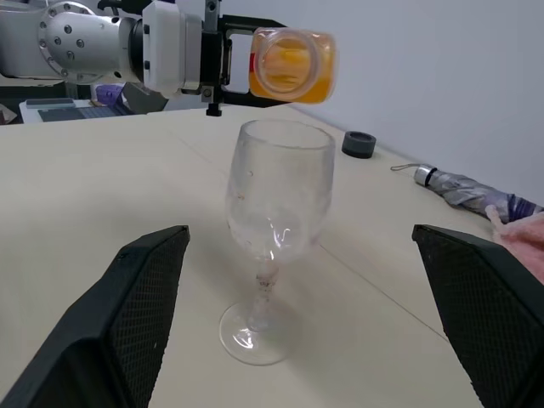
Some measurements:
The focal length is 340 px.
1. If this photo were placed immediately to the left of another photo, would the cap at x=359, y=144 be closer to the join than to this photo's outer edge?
yes
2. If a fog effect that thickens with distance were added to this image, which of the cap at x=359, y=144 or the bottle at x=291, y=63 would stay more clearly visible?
the bottle
